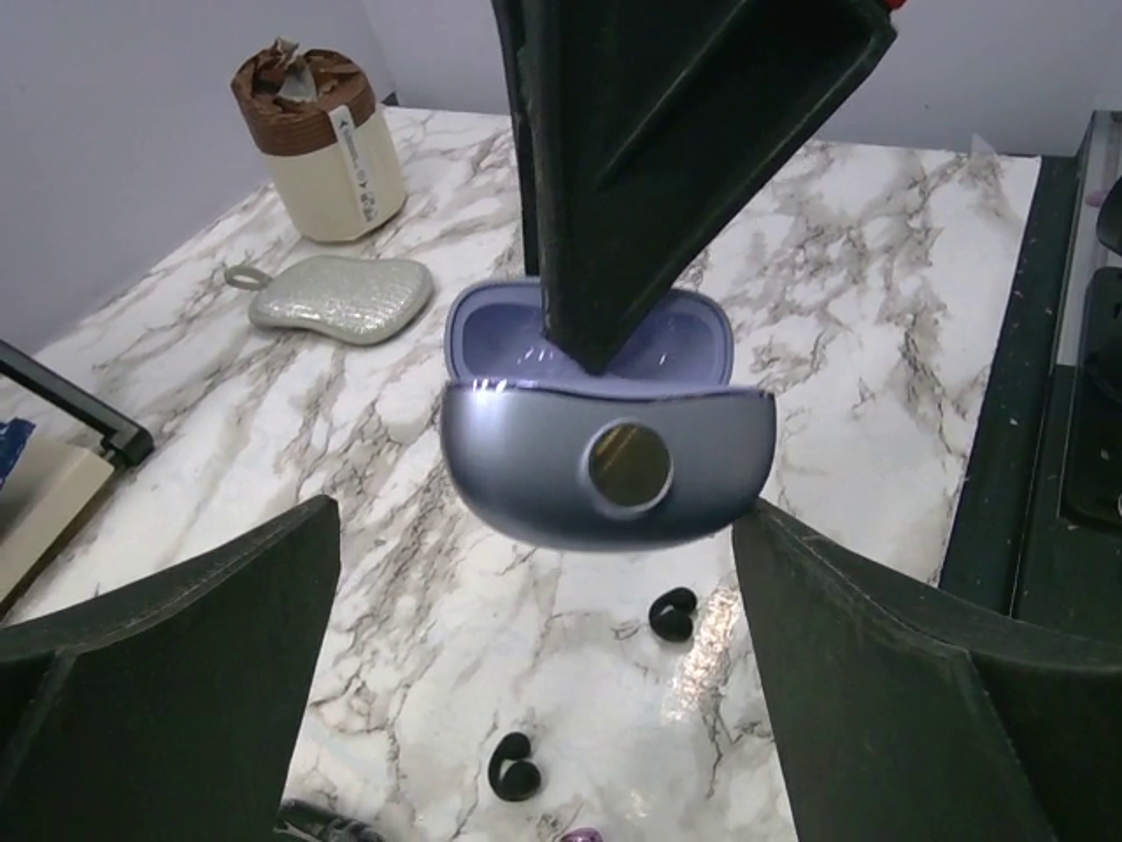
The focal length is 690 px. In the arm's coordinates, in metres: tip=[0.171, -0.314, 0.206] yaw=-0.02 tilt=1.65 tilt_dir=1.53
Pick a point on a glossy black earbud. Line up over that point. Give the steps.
Glossy black earbud: pixel (516, 784)
Going straight down, the gripper lands at: (536, 515)
Gap right in the image: about -0.047 m
Gap up in the image: about 0.002 m
Image right, in the arm's axes = (cos(yaw), sin(yaw)) = (cos(-0.02), sin(-0.02)) = (1.000, -0.020)
Image up, in the arm's axes = (-sin(yaw), cos(yaw)) = (0.020, 1.000)
Move = gap right * image right + gap up * image up = -0.047 * (1.000, -0.020) + 0.002 * (0.020, 1.000) = (-0.047, 0.003) m
New position = tip + move = (0.171, -0.314) + (-0.047, 0.003) = (0.124, -0.311) m
Length of the move = sqrt((-0.047)^2 + 0.003^2) = 0.047 m
Lined up before the move (within 0.02 m)? 0.047 >= 0.02, so no
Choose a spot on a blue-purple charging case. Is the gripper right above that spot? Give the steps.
Blue-purple charging case: pixel (539, 434)
Going straight down, the gripper lands at: (536, 515)
Gap right in the image: about 0.009 m
Gap up in the image: about -0.012 m (as if seen from straight overhead; perspective puts the point's pixel above the landing spot)
Image right, in the arm's axes = (cos(yaw), sin(yaw)) = (cos(-0.02), sin(-0.02)) = (1.000, -0.020)
Image up, in the arm's axes = (-sin(yaw), cos(yaw)) = (0.020, 1.000)
Move = gap right * image right + gap up * image up = 0.009 * (1.000, -0.020) + (-0.012) * (0.020, 1.000) = (0.009, -0.012) m
New position = tip + move = (0.171, -0.314) + (0.009, -0.012) = (0.180, -0.326) m
Length of the move = sqrt(0.009^2 + (-0.012)^2) = 0.015 m
Lined up (within 0.02 m)? 0.015 < 0.02, so yes
